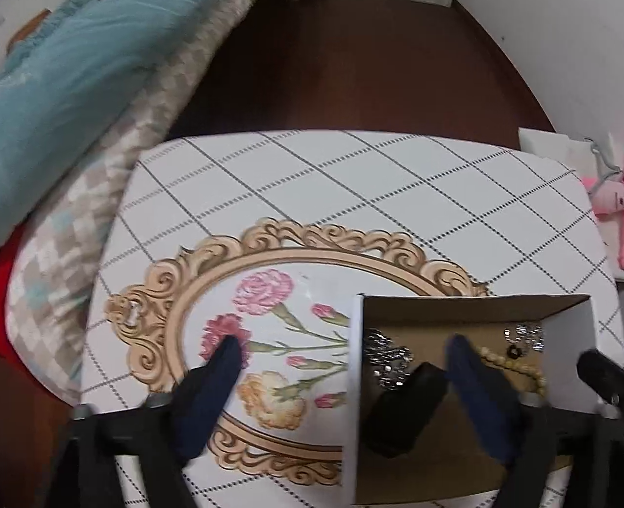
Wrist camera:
What's the depth to the point at (127, 64)? Report lengths in cm. Answer in a sentence. Answer: The camera is separated from the point at (127, 64) by 28.9 centimetres.
depth of the point at (396, 364)
Report lengths in cm. Answer in a sentence. Answer: Seen from the camera, the point at (396, 364) lies at a depth of 20.7 centimetres.
Estimate the camera's range to the point at (178, 371). Report lengths in cm. Answer in a sentence. Answer: The z-distance from the camera to the point at (178, 371) is 21.8 centimetres.
Camera distance of the point at (299, 467)? Report lengths in cm. Answer in a sentence. Answer: From the viewpoint of this photo, the point at (299, 467) is 18.4 centimetres away.
Quick one: depth of the point at (391, 463)? Report lengths in cm. Answer in a sentence. Answer: By my estimate, the point at (391, 463) is 17.7 centimetres from the camera.
Estimate the distance between the camera and the point at (236, 484). Report lengths in cm. Answer in a sentence. Answer: The camera is separated from the point at (236, 484) by 17.9 centimetres.
How far does the point at (329, 458) lie from the point of view of this shot? Report lengths in cm. Answer in a sentence. Answer: In this image, the depth of the point at (329, 458) is roughly 18.5 centimetres.
